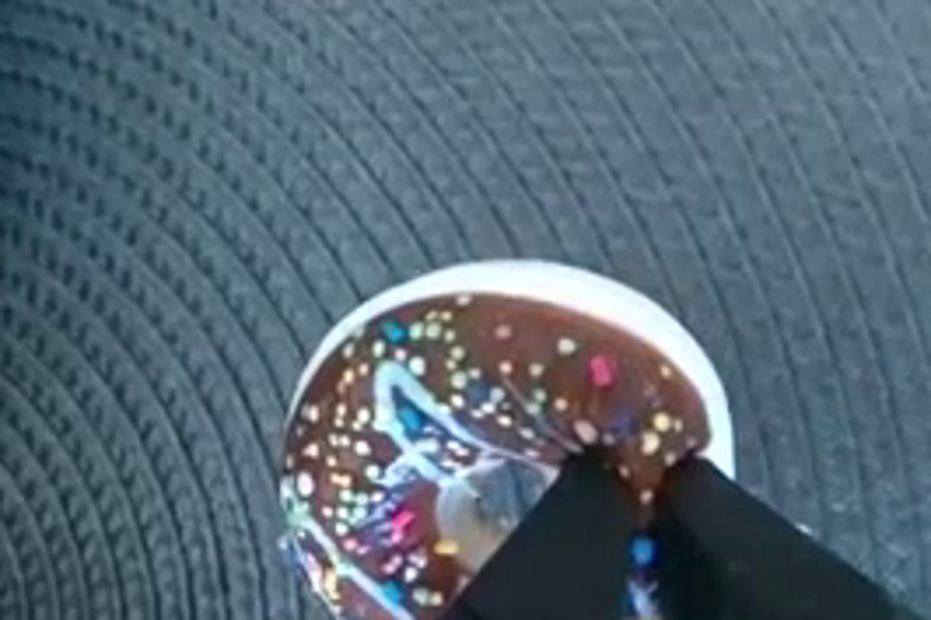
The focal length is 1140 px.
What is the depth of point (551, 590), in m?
0.077
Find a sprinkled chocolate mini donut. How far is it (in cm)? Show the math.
Position in the image: (460, 446)
Edge pixels: (286, 535), (665, 318)
Size in pixels = √((665 − 286)² + (535 − 318)²) = 437 px
Actual size ≈ 4.4 cm
Depth = focal length × actual size ÷ size in pixels = 1140 × 4.4 ÷ 437 = 11.5 cm
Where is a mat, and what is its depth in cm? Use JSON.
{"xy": [883, 239], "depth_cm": 13.7}
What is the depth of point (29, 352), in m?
0.166
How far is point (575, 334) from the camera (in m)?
0.106
